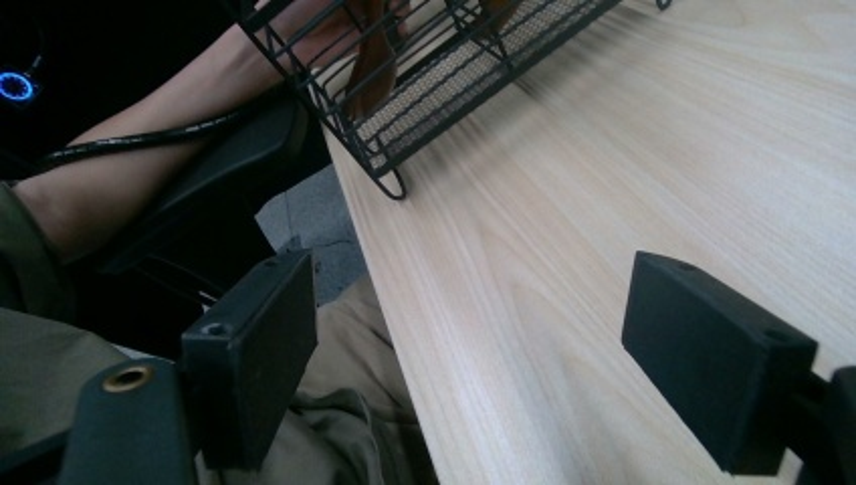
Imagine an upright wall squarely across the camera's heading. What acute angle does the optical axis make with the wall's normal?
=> 43 deg
